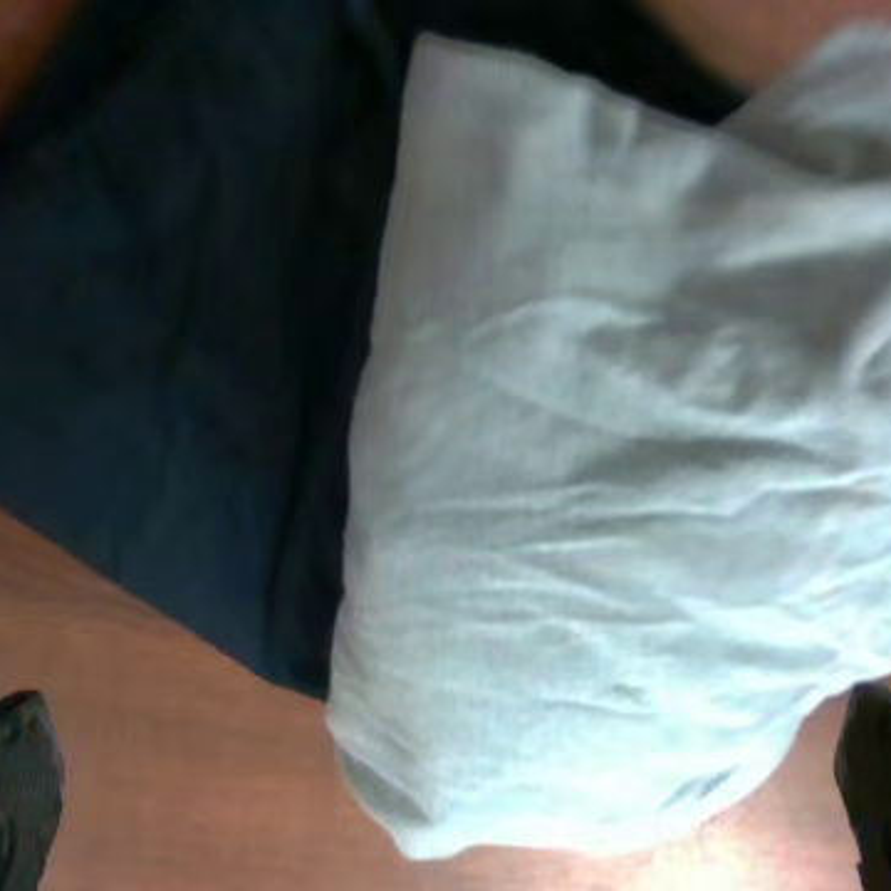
The off-center distance of the navy garment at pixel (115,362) from the gripper centerline is 9.7 centimeters to the left.
Looking down the gripper's axis, the fingertips are behind the navy garment by 14.6 centimeters.
